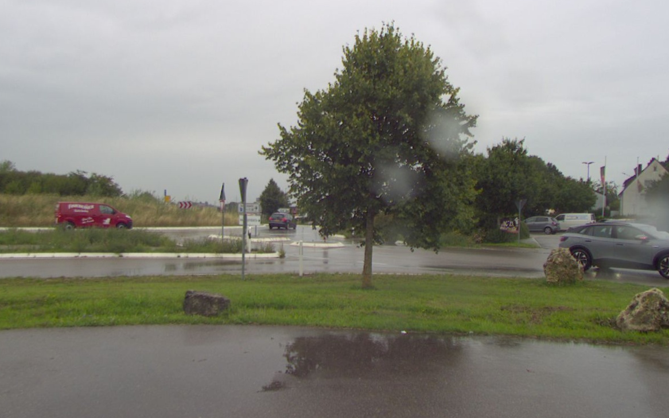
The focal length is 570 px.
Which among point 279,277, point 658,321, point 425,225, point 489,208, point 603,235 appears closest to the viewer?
point 658,321

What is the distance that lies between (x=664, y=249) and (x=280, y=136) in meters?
12.5

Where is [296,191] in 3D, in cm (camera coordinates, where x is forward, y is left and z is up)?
(1389, 92, 41)

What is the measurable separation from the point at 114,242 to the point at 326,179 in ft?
50.3

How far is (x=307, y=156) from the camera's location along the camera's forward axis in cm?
1171

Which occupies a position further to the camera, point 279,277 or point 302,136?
point 279,277

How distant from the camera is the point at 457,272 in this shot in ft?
60.4

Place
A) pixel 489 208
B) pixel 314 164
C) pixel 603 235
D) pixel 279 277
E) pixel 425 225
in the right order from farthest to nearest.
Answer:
pixel 489 208, pixel 603 235, pixel 279 277, pixel 425 225, pixel 314 164

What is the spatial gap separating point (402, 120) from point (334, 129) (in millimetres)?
1355

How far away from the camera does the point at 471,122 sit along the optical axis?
1344 centimetres

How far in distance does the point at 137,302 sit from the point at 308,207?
491cm

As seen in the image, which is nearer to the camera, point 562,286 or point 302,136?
point 302,136

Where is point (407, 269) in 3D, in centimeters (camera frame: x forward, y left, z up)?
(1959, -243, -198)

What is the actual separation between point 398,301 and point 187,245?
17.7 meters

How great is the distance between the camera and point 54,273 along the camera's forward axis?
18.3 meters

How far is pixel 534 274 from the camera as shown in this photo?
18137 millimetres

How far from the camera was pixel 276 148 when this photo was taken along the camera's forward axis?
12760 millimetres

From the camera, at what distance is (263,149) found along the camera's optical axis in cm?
1257

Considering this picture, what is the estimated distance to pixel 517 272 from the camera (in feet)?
62.0

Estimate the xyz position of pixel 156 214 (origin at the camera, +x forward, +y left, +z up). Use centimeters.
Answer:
(4501, 1435, -39)

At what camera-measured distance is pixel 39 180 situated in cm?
5256

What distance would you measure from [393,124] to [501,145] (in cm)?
2683

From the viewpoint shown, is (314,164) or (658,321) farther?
(314,164)
